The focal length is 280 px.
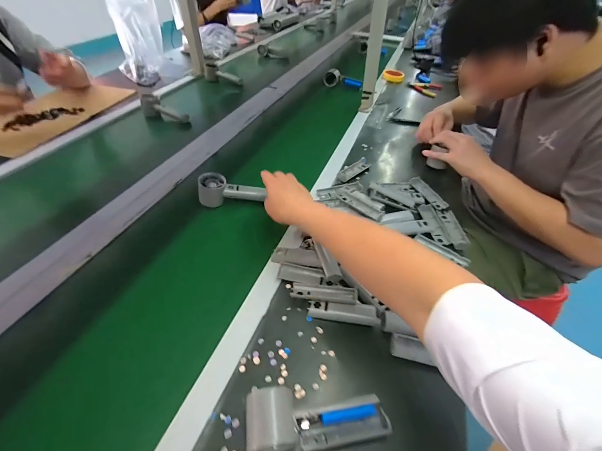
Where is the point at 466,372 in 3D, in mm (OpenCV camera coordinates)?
(137, 122, 237)

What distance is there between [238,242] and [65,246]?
1.096 ft

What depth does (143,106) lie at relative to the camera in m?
0.959

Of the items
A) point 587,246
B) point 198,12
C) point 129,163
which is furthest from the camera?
point 198,12

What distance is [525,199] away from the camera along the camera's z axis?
0.626 metres

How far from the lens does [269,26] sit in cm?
203.4

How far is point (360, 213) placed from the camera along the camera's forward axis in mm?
602

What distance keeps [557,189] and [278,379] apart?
27.07 inches

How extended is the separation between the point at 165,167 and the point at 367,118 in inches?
27.14

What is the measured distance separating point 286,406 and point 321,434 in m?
0.049

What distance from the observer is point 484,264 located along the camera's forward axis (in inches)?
30.53

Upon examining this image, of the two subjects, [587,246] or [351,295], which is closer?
[351,295]

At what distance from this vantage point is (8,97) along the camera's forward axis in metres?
0.749

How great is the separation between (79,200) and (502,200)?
3.942ft

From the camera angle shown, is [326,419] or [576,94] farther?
[576,94]

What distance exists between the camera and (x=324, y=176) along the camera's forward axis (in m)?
0.738

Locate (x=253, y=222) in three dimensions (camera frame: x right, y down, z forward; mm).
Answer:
(-100, -6, 594)

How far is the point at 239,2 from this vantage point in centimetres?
185.9

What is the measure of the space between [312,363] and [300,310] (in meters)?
0.083

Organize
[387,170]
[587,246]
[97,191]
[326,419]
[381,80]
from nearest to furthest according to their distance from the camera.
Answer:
1. [326,419]
2. [587,246]
3. [387,170]
4. [97,191]
5. [381,80]

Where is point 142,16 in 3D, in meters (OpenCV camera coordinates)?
(-0.682, -0.901, 1.226)

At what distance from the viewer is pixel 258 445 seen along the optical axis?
0.992ft

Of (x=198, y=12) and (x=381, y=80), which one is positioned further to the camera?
(x=198, y=12)
